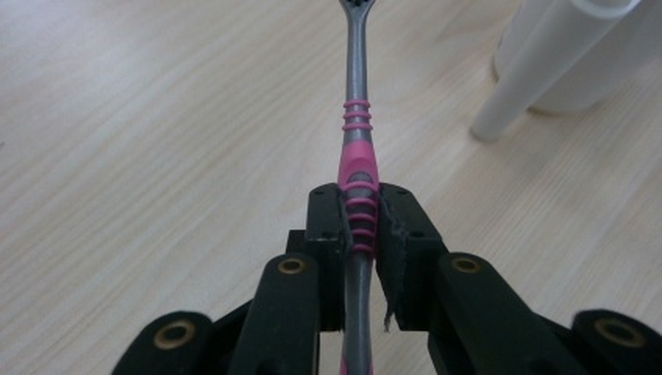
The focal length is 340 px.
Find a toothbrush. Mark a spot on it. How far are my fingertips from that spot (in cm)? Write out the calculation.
Where the fingertips would meet: at (360, 210), depth ≈ 11.4 cm
Toothbrush: at (356, 172), depth ≈ 9.6 cm
Ahead = object depth - fingertip depth = 9.6 - 11.4 = -1.8 cm
Right of the fingertips ≈ -0.2 cm
Down from the fingertips ≈ -1.2 cm
Total distance = √(ahead² + right² + down²) = √((-1.8)² + (-0.2)² + (-1.2)²) = 2.2 cm
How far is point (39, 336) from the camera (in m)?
0.168
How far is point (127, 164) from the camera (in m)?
0.200
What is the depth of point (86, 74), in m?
0.222
